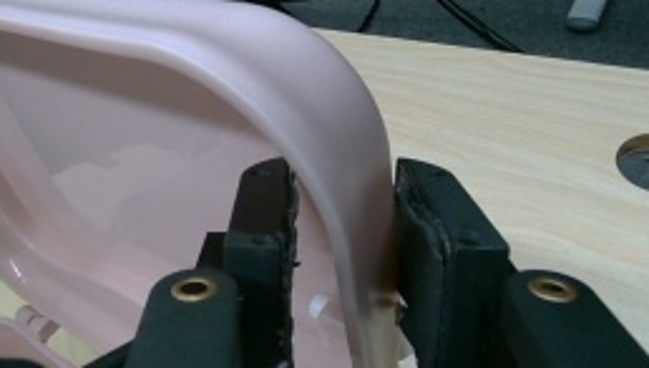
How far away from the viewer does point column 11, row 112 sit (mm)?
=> roughly 194 millimeters
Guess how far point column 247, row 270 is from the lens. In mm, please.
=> roughly 75 millimeters
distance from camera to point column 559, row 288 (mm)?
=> roughly 73 millimeters
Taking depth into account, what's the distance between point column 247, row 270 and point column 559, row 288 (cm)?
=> roughly 4.1 centimeters
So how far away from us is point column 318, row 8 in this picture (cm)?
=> roughly 165.2 centimeters
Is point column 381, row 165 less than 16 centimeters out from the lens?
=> yes
